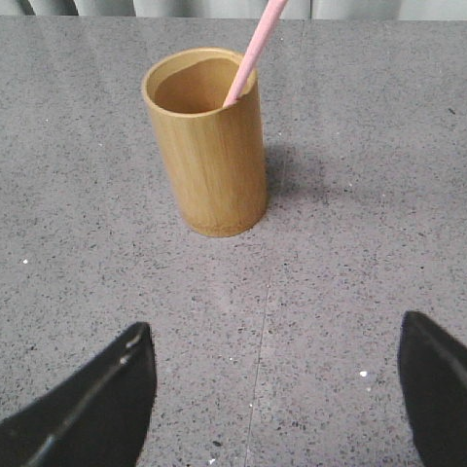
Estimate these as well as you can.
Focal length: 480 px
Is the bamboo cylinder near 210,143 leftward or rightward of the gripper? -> left
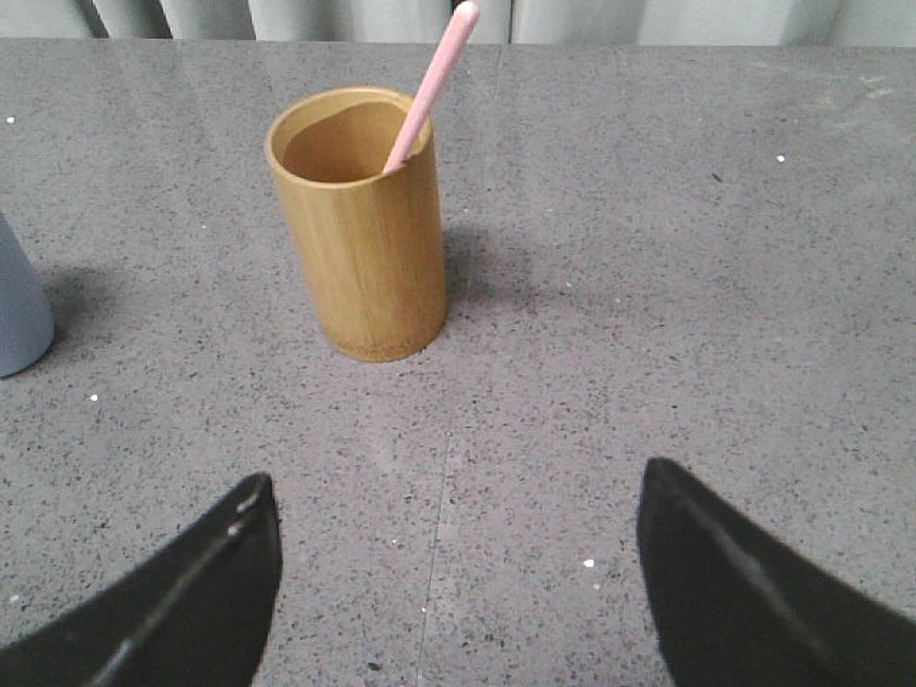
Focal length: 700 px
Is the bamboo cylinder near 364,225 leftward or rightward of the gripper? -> left
